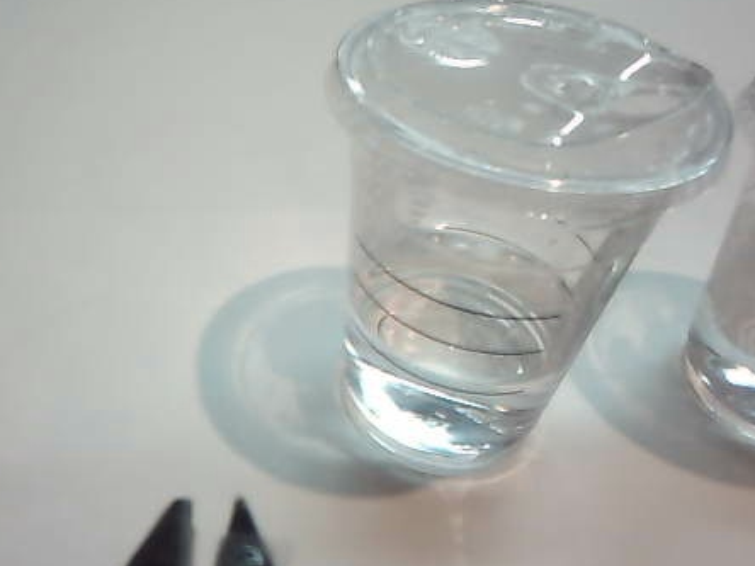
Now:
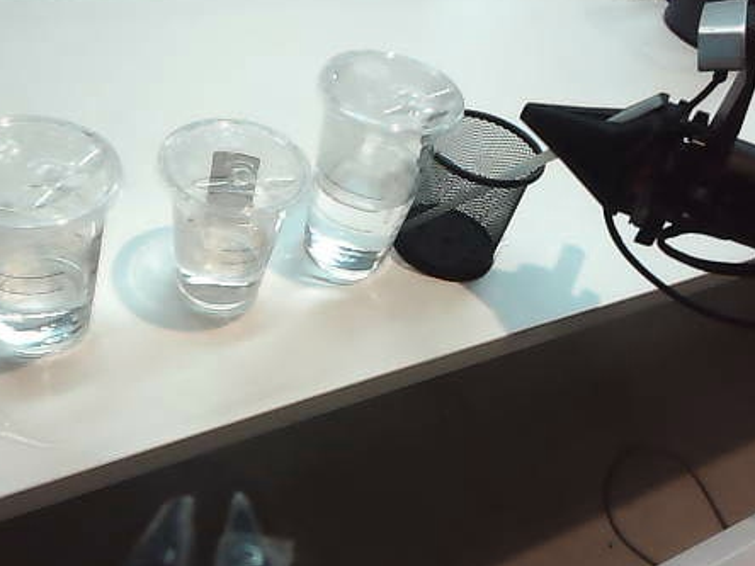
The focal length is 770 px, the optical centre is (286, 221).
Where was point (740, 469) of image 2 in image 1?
out of view
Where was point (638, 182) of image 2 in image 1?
out of view
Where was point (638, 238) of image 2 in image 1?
out of view
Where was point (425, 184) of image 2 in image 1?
out of view
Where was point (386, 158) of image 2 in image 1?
out of view
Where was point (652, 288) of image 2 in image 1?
out of view
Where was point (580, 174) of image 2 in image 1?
out of view
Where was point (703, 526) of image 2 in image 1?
out of view
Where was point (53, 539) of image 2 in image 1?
out of view
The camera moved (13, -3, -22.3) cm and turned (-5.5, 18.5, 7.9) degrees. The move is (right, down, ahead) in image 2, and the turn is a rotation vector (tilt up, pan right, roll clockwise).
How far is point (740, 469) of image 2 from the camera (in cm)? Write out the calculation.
Same point in image 1: out of view, so can't triangulate
Depth by eye ≈ 142.7 cm
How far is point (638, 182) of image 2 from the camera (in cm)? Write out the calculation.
Same point in image 1: out of view, so can't triangulate
Depth by eye ≈ 46.5 cm
